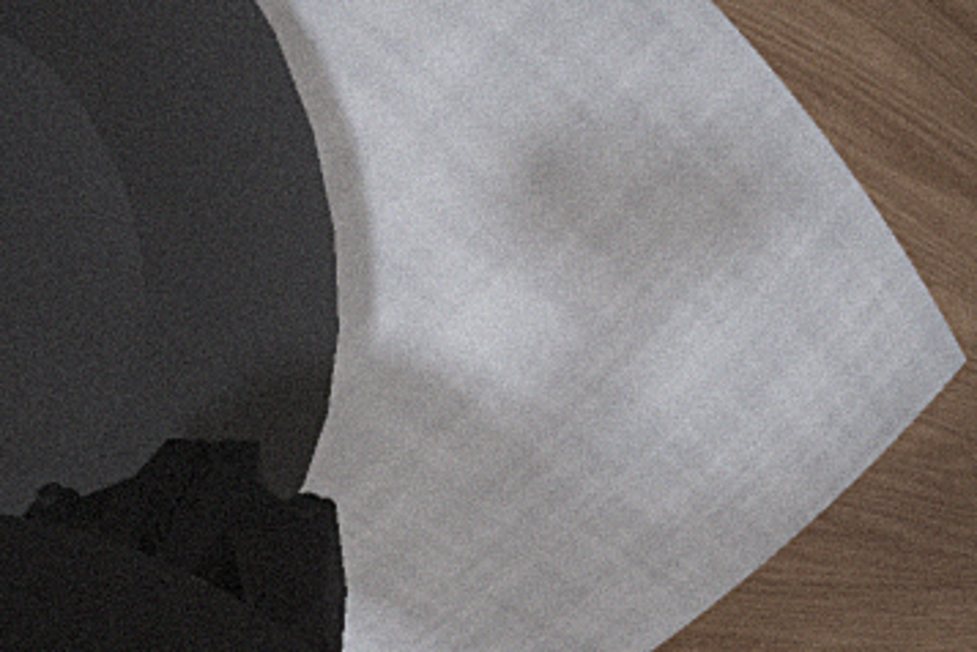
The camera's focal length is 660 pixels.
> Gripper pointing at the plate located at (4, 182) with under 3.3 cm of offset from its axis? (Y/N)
N.
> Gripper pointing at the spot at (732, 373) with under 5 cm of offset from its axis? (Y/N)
N.
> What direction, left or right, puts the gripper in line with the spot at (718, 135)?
The answer is right.
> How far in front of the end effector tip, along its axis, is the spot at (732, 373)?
That'd be 31 mm.
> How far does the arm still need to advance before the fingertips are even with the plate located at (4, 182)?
27 mm more.
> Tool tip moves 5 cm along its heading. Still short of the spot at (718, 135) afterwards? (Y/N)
N.
